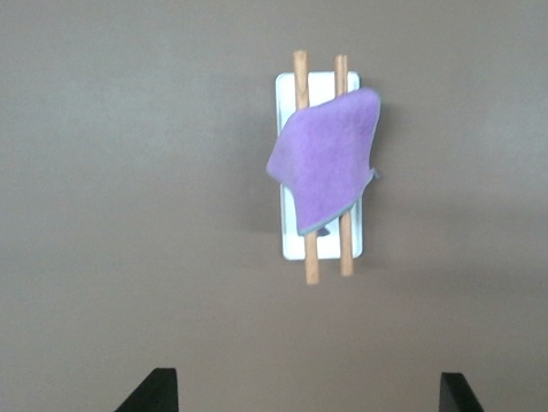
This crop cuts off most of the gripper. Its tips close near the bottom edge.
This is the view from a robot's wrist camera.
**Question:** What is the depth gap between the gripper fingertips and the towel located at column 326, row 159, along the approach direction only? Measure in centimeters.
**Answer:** 31

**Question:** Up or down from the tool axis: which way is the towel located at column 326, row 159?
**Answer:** up

